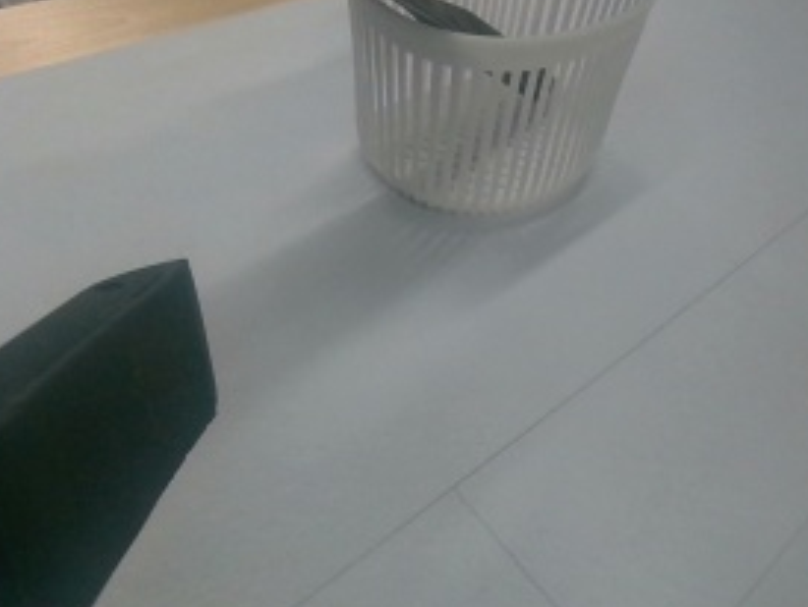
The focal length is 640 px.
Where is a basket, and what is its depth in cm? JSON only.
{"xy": [502, 113], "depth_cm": 24.9}
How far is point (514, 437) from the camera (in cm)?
23.9
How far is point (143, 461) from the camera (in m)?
0.072
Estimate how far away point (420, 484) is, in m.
0.223
